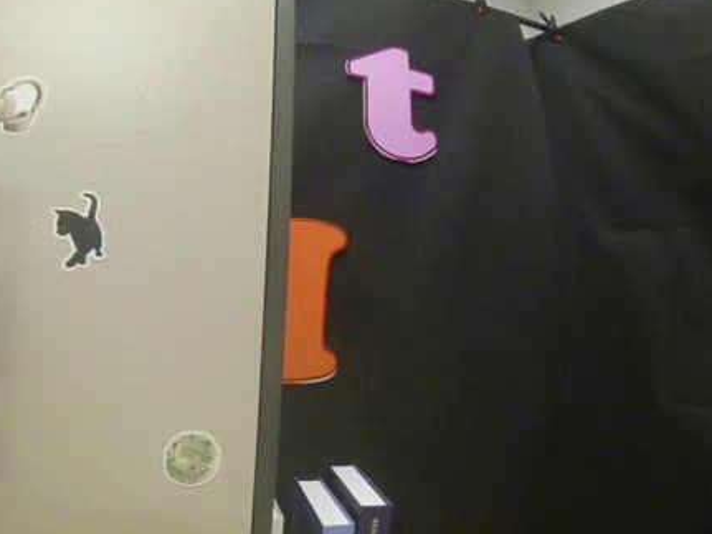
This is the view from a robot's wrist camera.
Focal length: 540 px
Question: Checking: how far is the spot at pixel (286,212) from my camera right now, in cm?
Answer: The depth is 40.6 centimetres.

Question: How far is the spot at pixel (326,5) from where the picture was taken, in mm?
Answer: 1035 millimetres from the camera.

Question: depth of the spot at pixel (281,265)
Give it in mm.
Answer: Its depth is about 401 millimetres.

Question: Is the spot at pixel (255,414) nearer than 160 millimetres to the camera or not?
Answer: nope

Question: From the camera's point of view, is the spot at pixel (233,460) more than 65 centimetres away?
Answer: nope

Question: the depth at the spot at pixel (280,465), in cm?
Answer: 88.2 centimetres from the camera.

